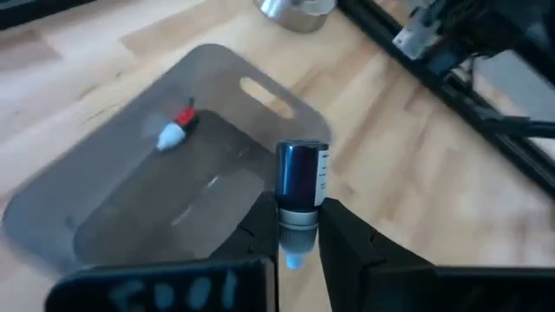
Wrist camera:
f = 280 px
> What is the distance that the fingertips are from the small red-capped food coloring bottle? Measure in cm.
approx. 18.1 cm
